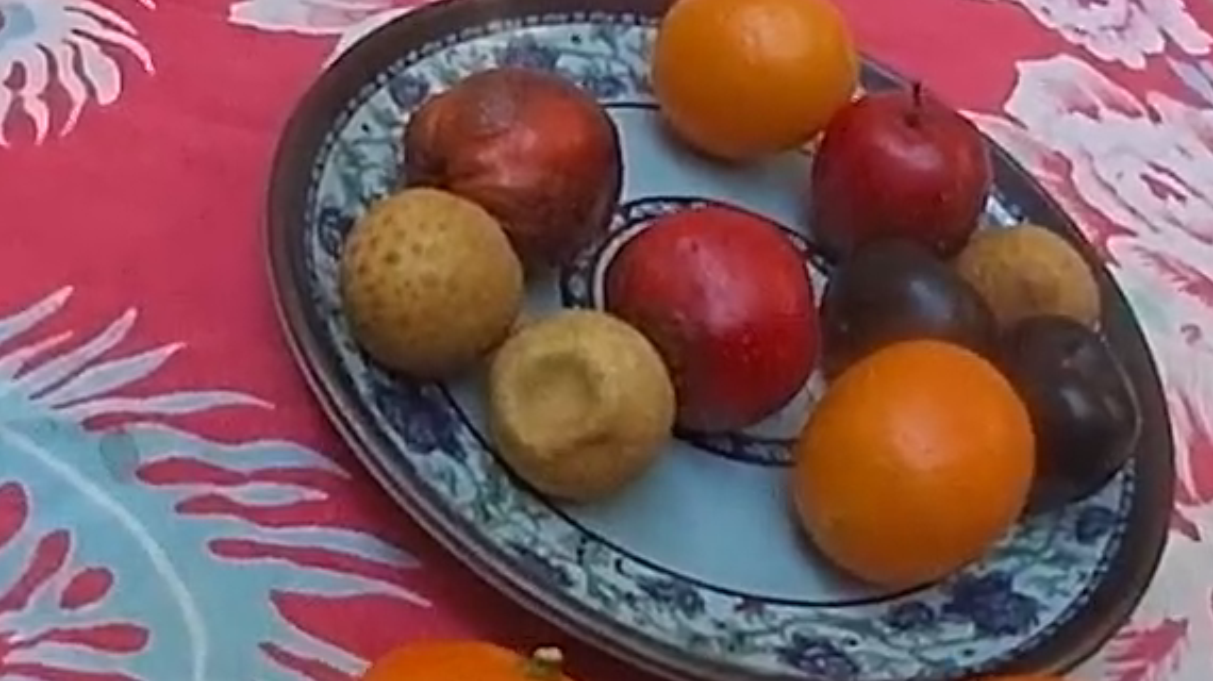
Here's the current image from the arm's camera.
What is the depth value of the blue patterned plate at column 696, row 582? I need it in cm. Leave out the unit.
16.9
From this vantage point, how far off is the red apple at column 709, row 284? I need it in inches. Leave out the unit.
6.6
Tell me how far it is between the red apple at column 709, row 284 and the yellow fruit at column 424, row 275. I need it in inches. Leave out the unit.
1.5
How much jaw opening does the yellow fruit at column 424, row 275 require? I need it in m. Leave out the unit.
0.023
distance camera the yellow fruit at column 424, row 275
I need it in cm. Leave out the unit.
16.1
